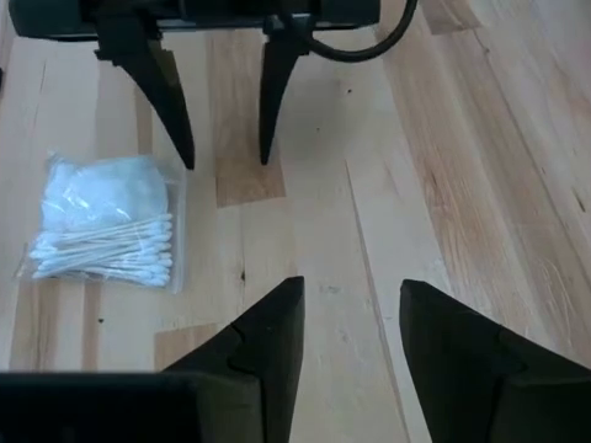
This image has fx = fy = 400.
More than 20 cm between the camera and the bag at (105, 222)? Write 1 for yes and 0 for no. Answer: 1
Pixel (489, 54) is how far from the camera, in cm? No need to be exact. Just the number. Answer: 29
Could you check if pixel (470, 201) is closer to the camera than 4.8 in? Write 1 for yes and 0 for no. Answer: 0
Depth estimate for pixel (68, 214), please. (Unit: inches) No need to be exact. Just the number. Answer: 10
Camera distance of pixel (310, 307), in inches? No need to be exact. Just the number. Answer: 9
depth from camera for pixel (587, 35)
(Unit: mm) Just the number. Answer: 290
